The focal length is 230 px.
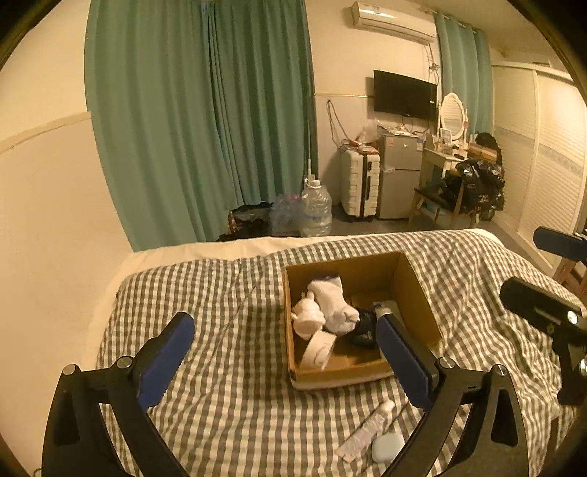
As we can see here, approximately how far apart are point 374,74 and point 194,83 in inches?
55.73

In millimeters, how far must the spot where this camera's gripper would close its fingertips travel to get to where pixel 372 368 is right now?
165

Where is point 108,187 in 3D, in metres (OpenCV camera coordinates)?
(-0.545, -0.200, 0.518)

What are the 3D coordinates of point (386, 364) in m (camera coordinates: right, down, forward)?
(0.117, 0.128, 0.216)

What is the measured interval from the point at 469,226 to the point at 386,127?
3.462 feet

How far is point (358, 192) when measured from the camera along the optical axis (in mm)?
1634

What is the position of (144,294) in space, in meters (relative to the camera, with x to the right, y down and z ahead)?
(-0.255, 0.078, 0.350)

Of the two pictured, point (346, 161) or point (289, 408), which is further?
point (346, 161)

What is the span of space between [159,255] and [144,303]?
34.5 cm

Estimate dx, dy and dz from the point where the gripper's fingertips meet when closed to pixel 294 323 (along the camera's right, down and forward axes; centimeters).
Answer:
(1.3, 6.0, 16.1)

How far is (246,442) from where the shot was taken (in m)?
0.186

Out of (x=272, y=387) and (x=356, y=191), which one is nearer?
(x=272, y=387)

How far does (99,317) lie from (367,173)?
1.738 metres

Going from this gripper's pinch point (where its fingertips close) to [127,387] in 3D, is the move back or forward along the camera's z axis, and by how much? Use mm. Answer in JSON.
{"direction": "back", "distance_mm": 80}

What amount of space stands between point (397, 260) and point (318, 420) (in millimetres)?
269

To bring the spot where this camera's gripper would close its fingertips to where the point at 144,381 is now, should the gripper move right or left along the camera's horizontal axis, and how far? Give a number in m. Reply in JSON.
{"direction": "left", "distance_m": 0.048}

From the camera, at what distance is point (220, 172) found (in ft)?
5.972

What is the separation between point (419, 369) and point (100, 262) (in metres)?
0.710

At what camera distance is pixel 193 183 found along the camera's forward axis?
133.9 centimetres

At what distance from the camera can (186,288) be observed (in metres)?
0.393

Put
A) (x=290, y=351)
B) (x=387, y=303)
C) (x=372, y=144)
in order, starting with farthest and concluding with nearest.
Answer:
(x=372, y=144)
(x=387, y=303)
(x=290, y=351)

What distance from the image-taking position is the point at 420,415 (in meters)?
0.202

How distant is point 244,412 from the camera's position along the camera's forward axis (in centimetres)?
23.5

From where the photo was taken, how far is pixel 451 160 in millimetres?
1355

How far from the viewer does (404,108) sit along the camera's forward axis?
1.467 metres

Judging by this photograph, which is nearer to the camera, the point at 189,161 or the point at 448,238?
the point at 448,238

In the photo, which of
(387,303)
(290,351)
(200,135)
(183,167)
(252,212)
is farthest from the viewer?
(252,212)
